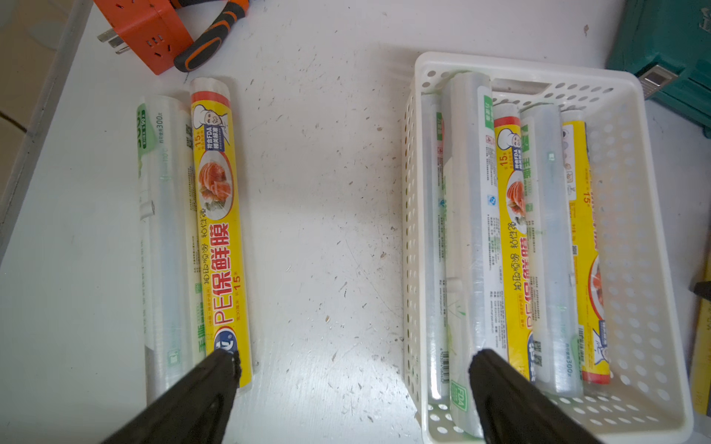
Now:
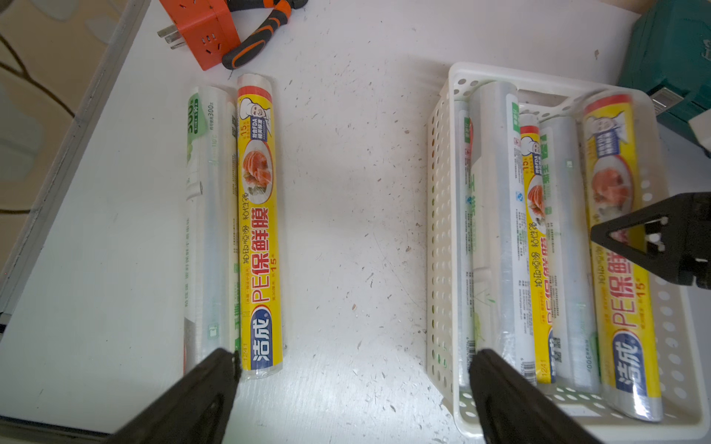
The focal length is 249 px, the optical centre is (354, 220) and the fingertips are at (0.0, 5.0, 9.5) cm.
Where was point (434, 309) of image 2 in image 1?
[409, 318]
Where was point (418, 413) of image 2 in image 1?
[396, 422]
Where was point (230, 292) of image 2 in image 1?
[191, 315]
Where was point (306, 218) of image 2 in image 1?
[273, 229]
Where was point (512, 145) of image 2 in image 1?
[484, 144]
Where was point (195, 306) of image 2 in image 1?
[154, 333]
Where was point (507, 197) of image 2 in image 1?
[478, 202]
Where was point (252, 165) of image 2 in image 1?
[208, 179]
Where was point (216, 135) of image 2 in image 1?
[167, 148]
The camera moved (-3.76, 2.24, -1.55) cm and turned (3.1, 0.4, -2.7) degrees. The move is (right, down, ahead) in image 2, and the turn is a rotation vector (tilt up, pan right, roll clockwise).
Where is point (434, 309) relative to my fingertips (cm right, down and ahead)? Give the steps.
In image 1: (409, 318)
Lens distortion: small
Corrected for the turn = (409, 318) rotated by (-3.1, -0.4, 2.7) degrees = (403, 336)
Disparity in x = 403 - 434 = -31 px
Pixels from centre = 403 - 354 = 49 px
Depth = (focal length * move right - pixels from centre * move ahead) / disparity = (249 * (-3.76) - 49 * (-1.55)) / (-31) = (-936.24 - (-75.95)) / (-31) = -860.29 / (-31) = 27.8 cm
Right of the camera ~ 9.0 cm
Down from the camera ~ 9.3 cm
From the fingertips = (right, down, depth) - fingertips = (9.0, 9.3, 27.8) - (0.0, 5.0, 9.5) = (9.0, 4.3, 18.3) cm
Is that point where the fingertips would close? no
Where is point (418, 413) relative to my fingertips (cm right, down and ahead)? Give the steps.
In image 1: (396, 422)
Lens distortion: small
Corrected for the turn = (396, 422) rotated by (-3.1, -0.4, 2.7) degrees = (386, 447)
Disparity in y = 447 - 413 = 34 px
Pixels from centre = 447 - 220 = 227 px
Depth = (focal length * move down - pixels from centre * move ahead) / disparity = (249 * 2.24 - 227 * (-1.55)) / 34 = (557.76 - (-351.85)) / 34 = 909.61 / 34 = 26.8 cm
Right of the camera ~ 6.9 cm
Down from the camera ~ 19.5 cm
From the fingertips = (right, down, depth) - fingertips = (6.9, 19.5, 26.8) - (0.0, 5.0, 9.5) = (6.9, 14.5, 17.3) cm
Is that point where the fingertips would close? no
